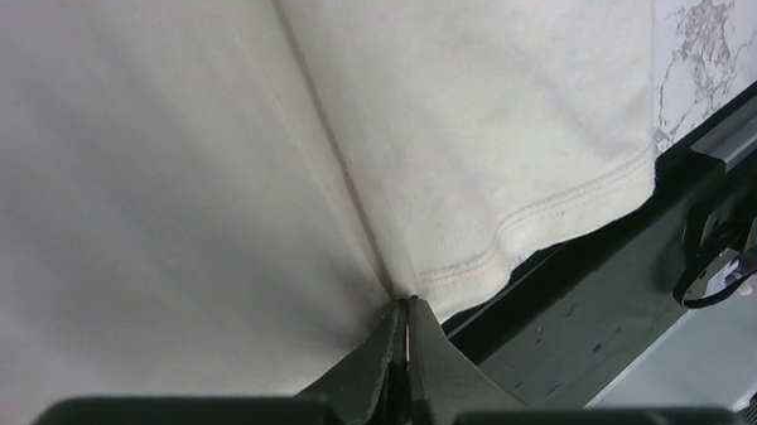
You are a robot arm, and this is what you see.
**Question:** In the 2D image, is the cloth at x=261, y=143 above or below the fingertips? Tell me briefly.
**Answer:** The cloth at x=261, y=143 appears above the fingertips in the 2D image.

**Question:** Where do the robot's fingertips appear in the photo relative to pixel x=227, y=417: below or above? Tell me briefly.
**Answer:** The robot's fingertips appear above pixel x=227, y=417 in the photo.

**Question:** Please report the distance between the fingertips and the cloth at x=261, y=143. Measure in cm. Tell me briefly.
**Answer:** The gap from the gripper tips to the cloth at x=261, y=143 is around 6.9 centimetres.

